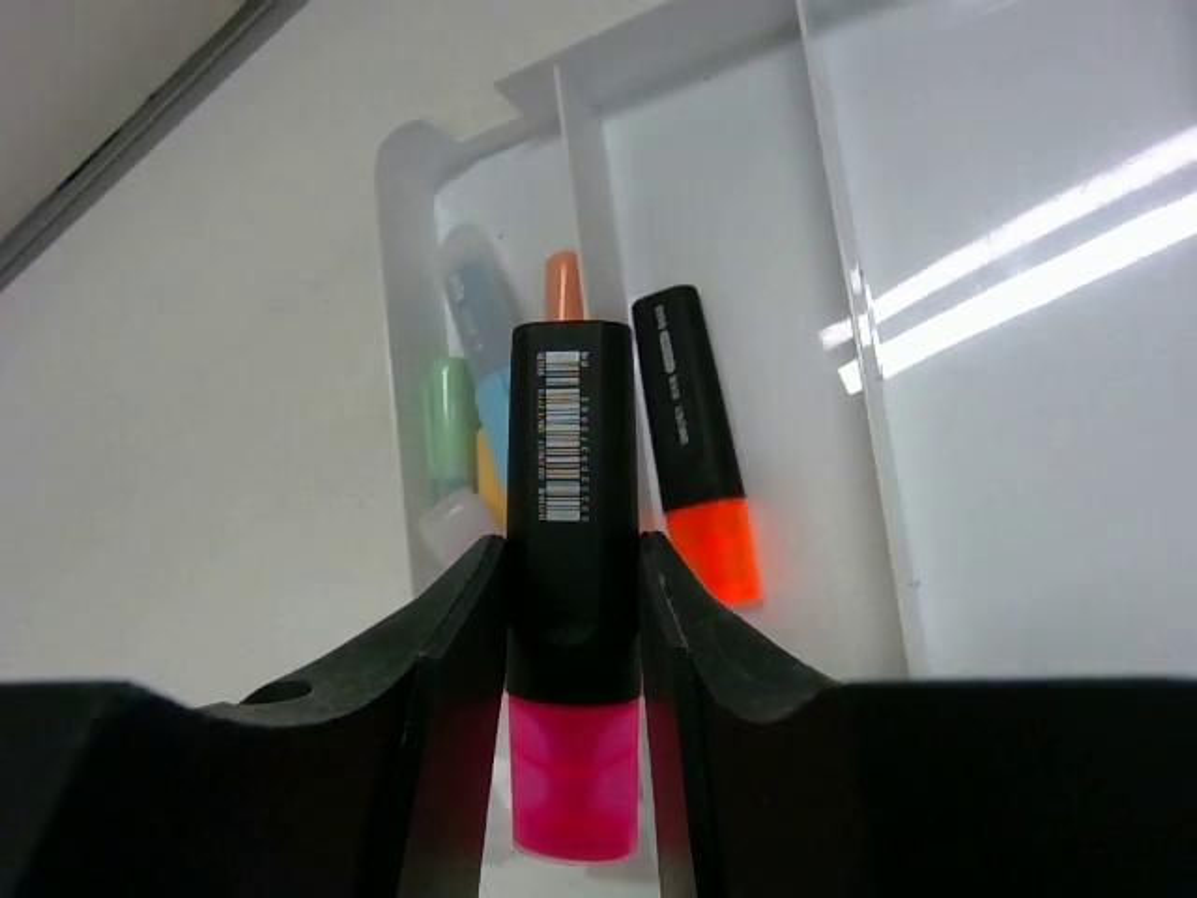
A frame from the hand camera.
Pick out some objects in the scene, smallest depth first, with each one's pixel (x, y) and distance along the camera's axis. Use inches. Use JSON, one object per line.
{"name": "orange highlighter", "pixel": [700, 481], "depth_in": 9.1}
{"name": "orange pen", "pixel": [563, 302], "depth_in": 9.7}
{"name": "white plastic tray", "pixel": [676, 143], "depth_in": 10.1}
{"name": "green marker", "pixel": [451, 420], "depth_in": 10.5}
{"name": "light blue marker", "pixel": [477, 292], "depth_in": 10.6}

